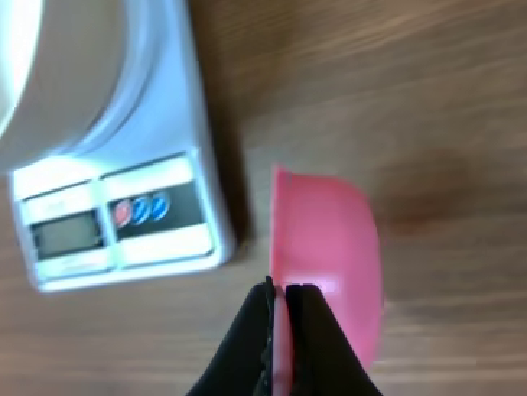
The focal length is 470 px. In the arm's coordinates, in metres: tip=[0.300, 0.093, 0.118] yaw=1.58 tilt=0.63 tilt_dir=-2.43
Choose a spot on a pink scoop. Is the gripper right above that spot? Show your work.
Pink scoop: pixel (325, 234)
Spot straight below the gripper: (356, 259)
Offset right in the picture ≈ -0.009 m
Offset up in the picture ≈ 0.007 m
Picture right, in the arm's axes = (cos(yaw), sin(yaw)) = (cos(1.58), sin(1.58)) = (-0.009, 1.000)
Picture up, in the arm's axes = (-sin(yaw), cos(yaw)) = (-1.000, -0.009)
Move = offset right × picture right + offset up × picture up = -0.009 × (-0.009, 1.000) + 0.007 × (-1.000, -0.009) = (-0.007, -0.009) m
New position = tip + move = (0.300, 0.093) + (-0.007, -0.009) = (0.293, 0.084) m
Length of the move = √((-0.007)² + (-0.009)²) = 0.011 m
Lined up (within 0.02 m)? 0.011 < 0.02, so yes
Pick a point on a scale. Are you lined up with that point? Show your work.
Scale: pixel (120, 210)
Spot straight below the gripper: (356, 259)
Offset right in the picture ≈ -0.159 m
Offset up in the picture ≈ -0.002 m
Picture right, in the arm's axes = (cos(yaw), sin(yaw)) = (cos(1.58), sin(1.58)) = (-0.009, 1.000)
Picture up, in the arm's axes = (-sin(yaw), cos(yaw)) = (-1.000, -0.009)
Move = offset right × picture right + offset up × picture up = -0.159 × (-0.009, 1.000) + (-0.002) × (-1.000, -0.009) = (0.003, -0.159) m
New position = tip + move = (0.300, 0.093) + (0.003, -0.159) = (0.303, -0.066) m
Length of the move = √(0.003² + (-0.159)²) = 0.159 m
Lined up (within 0.02 m)? 0.159 ≥ 0.02, so no
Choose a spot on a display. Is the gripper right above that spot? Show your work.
Display: pixel (65, 236)
Spot straight below the gripper: (356, 259)
Offset right in the picture ≈ -0.205 m
Offset up in the picture ≈ -0.020 m, after correcting for the viewing angle (in raw pixels, the point is above the landing spot)
Picture right, in the arm's axes = (cos(yaw), sin(yaw)) = (cos(1.58), sin(1.58)) = (-0.009, 1.000)
Picture up, in the arm's axes = (-sin(yaw), cos(yaw)) = (-1.000, -0.009)
Move = offset right × picture right + offset up × picture up = -0.205 × (-0.009, 1.000) + (-0.020) × (-1.000, -0.009) = (0.022, -0.205) m
New position = tip + move = (0.300, 0.093) + (0.022, -0.205) = (0.322, -0.112) m
Length of the move = √(0.022² + (-0.205)²) = 0.206 m
Lined up (within 0.02 m)? 0.206 ≥ 0.02, so no
